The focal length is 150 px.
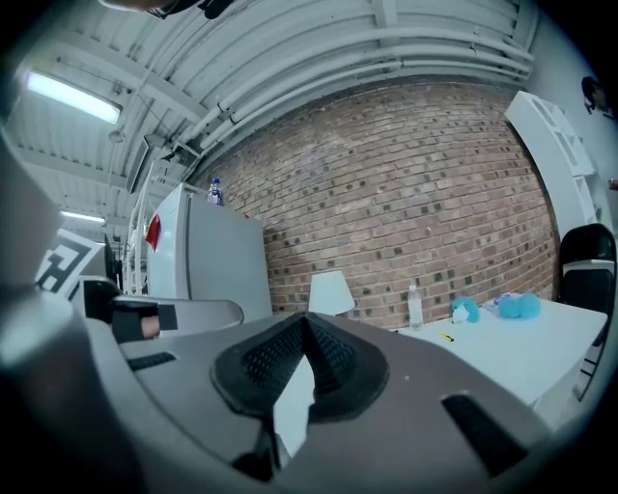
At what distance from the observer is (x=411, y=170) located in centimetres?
64.4

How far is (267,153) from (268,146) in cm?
8.3

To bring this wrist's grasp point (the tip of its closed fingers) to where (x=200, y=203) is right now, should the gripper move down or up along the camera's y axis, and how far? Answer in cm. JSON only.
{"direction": "up", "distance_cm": 22.1}

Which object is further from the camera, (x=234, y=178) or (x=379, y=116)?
(x=234, y=178)

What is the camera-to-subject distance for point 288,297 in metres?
0.862

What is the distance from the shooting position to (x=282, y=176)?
97.2 cm

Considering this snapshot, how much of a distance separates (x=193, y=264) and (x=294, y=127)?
46.33 inches

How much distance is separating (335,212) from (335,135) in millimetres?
552

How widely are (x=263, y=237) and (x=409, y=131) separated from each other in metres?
1.132

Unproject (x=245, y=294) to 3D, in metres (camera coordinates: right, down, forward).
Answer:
(-0.301, 0.253, 0.666)

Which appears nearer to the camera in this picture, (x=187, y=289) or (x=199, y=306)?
(x=199, y=306)

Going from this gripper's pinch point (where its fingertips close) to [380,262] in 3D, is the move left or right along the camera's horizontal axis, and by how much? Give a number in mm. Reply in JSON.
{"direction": "right", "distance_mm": 374}

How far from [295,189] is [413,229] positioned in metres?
0.719

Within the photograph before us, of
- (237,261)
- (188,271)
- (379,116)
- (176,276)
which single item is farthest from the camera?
(379,116)

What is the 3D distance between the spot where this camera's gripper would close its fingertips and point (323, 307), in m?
0.501

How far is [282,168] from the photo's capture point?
98.0cm

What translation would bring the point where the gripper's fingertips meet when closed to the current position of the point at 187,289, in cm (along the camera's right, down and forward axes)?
(-40.4, 10.8, 30.4)

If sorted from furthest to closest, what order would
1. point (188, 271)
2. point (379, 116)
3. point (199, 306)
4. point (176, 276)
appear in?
1. point (379, 116)
2. point (188, 271)
3. point (176, 276)
4. point (199, 306)

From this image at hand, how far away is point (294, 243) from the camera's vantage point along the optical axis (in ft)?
2.883

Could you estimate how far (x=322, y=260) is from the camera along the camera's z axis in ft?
2.629

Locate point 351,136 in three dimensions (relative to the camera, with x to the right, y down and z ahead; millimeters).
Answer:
(281, -687, 797)

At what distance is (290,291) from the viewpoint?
86.1 centimetres

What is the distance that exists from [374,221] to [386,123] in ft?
2.213

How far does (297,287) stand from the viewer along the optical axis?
844 mm

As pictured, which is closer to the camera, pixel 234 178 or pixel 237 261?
pixel 237 261

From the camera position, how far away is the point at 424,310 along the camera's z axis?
0.566 metres

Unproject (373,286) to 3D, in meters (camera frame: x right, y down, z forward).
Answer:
(0.331, 0.214, 0.681)
